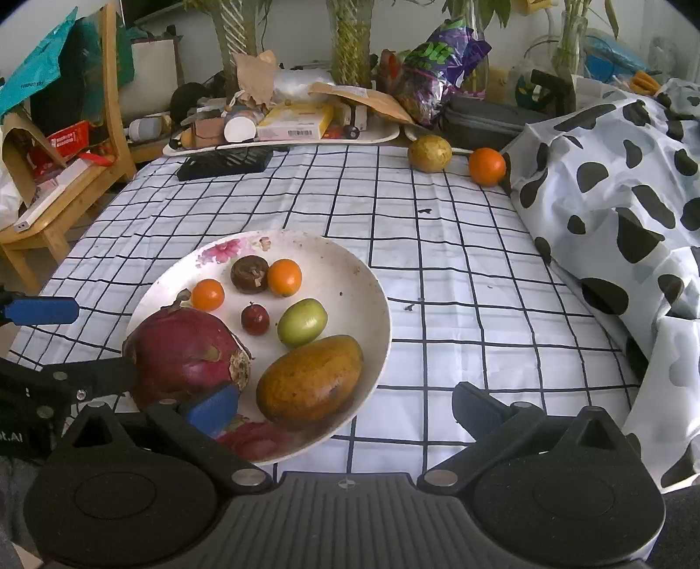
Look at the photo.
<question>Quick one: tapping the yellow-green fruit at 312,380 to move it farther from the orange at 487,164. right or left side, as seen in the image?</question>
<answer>right</answer>
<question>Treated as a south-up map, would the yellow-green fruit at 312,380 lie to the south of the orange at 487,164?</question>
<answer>no</answer>
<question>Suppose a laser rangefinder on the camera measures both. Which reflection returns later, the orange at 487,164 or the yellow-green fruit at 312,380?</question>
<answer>the orange</answer>
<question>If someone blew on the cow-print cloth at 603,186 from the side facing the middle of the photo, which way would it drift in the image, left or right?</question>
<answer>right</answer>
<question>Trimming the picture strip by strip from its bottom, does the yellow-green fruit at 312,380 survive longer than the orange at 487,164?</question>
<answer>no</answer>
